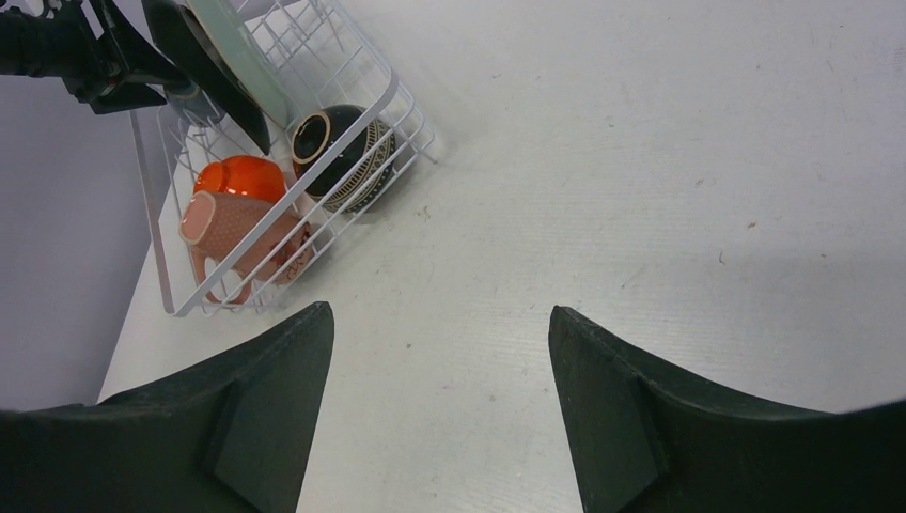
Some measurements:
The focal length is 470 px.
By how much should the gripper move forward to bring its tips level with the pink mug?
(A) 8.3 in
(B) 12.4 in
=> (A)
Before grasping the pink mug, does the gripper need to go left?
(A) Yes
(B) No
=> (A)
